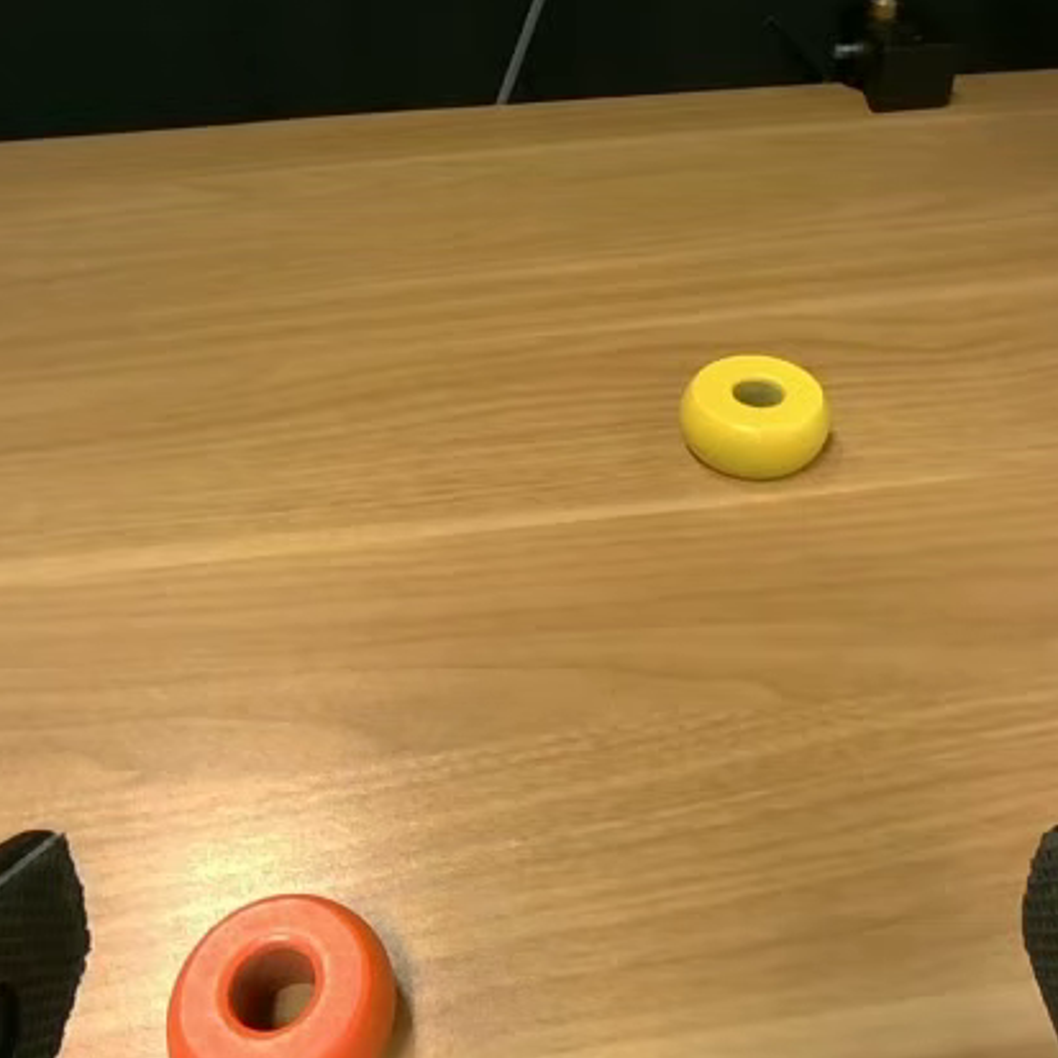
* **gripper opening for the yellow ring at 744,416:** 4.6 cm
